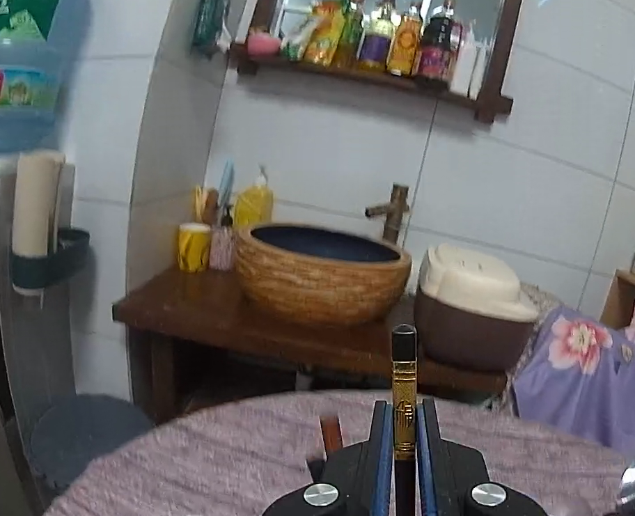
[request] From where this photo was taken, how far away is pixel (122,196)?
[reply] 80.7cm
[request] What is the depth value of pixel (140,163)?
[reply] 81.5cm
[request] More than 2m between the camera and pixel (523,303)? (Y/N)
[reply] N
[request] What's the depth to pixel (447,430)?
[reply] 53.6cm
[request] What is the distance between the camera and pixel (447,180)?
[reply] 112.6cm
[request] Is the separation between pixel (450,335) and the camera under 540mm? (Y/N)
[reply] N
